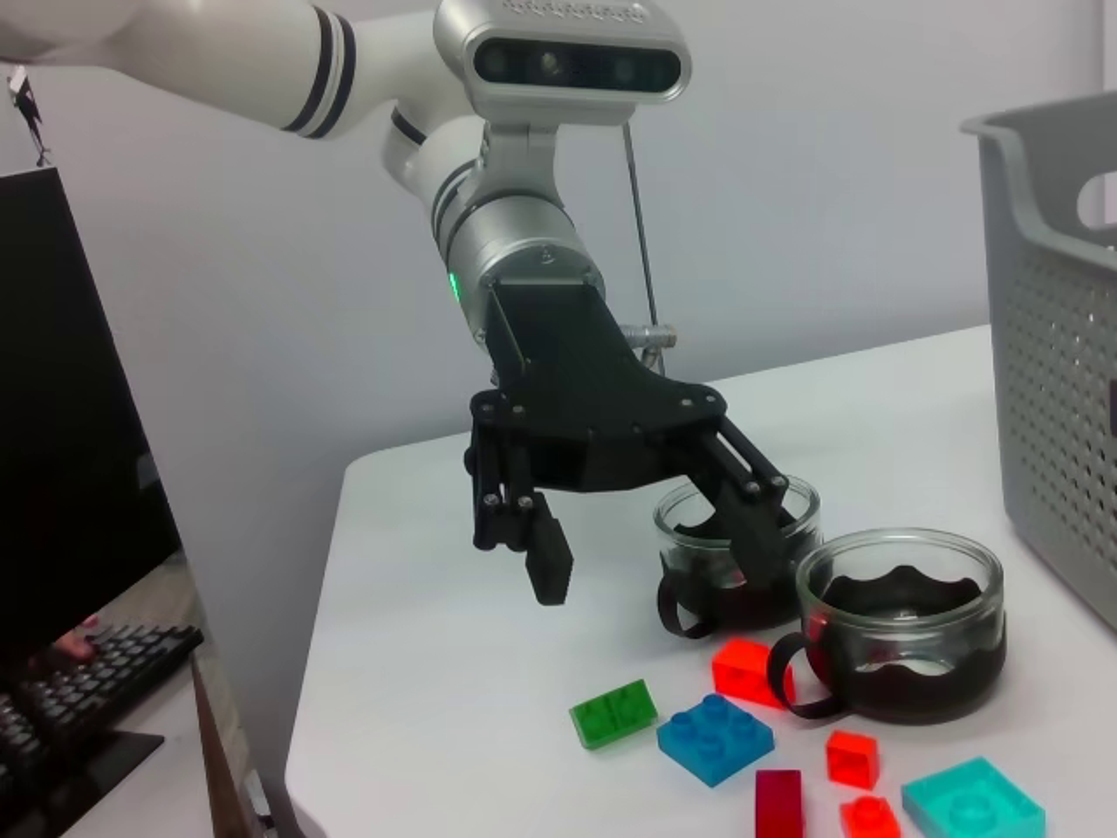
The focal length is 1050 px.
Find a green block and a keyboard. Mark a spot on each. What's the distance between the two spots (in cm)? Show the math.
Green block: at (613, 713), depth ≈ 42.5 cm
Keyboard: at (98, 673), depth ≈ 95.0 cm
Offset in the image plane ≈ 44.9 cm
Depth offset = 95.0 - 42.5 = 52.5 cm
Distance = √(offset in the image plane² + depth offset²) = √(44.9² + 52.5²) = 69.1 cm
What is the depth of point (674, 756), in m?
0.41
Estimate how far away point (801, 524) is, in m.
0.47
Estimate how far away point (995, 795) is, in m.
0.35
